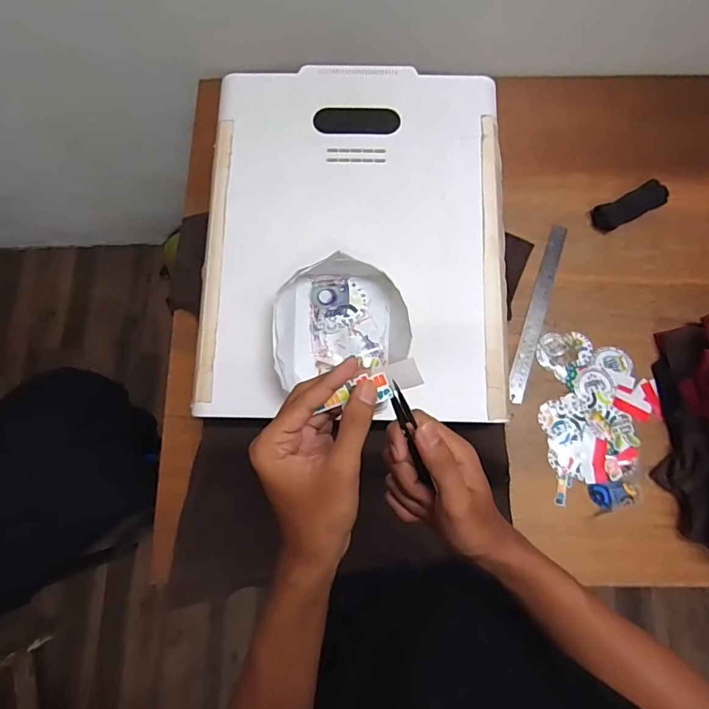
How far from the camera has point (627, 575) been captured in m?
0.676

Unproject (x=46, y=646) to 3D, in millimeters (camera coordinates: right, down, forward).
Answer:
(-885, 838, 1304)

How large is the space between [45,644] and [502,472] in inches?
56.70

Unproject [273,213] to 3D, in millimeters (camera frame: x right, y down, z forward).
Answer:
(-113, -195, 632)

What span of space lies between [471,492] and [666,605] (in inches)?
58.49

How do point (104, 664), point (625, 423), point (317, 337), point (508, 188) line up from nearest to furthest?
point (317, 337)
point (625, 423)
point (508, 188)
point (104, 664)

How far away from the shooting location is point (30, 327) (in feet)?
5.320

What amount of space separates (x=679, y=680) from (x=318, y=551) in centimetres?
29.2

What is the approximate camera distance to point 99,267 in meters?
1.670

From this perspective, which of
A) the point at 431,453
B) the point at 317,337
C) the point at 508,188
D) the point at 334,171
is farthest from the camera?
the point at 508,188

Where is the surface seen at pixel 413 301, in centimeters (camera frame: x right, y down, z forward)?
(8.1, -7.1, 61.5)

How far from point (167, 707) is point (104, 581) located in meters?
0.412

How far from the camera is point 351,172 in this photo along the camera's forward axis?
0.639 m

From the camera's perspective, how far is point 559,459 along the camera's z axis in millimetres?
710

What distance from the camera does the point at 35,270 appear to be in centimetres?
168.7

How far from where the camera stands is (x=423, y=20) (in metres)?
0.976

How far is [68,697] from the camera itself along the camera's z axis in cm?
131.8

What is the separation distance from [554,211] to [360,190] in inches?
15.08

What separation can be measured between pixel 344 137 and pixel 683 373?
2.035 feet

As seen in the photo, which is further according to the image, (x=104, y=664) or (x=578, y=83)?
(x=104, y=664)

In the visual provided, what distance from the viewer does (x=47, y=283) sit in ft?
5.471

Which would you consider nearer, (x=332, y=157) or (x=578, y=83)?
(x=332, y=157)
